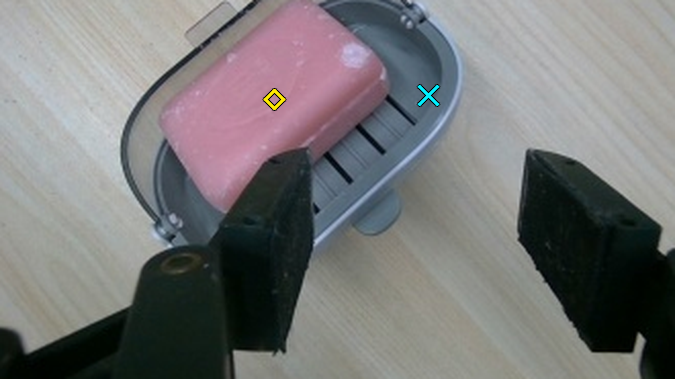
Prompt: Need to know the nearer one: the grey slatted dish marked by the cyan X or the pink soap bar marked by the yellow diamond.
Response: The pink soap bar.

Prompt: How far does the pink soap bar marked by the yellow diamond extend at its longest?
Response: ~3.1 inches.

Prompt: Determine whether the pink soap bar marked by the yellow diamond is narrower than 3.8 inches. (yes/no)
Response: Yes.

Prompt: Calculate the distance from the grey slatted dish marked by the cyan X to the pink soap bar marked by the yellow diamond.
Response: ~2.5 inches.

